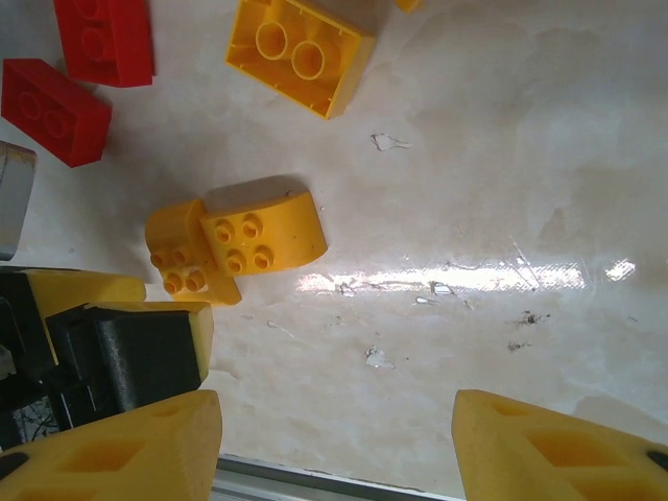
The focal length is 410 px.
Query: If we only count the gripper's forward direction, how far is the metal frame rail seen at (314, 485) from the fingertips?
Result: 0.125 m.
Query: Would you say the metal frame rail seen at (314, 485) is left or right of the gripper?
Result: Left.
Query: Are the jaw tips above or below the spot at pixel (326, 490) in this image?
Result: Above.
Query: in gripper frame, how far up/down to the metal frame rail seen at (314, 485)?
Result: Down by 0.208 m.
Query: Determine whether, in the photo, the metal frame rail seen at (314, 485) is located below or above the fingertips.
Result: Below.
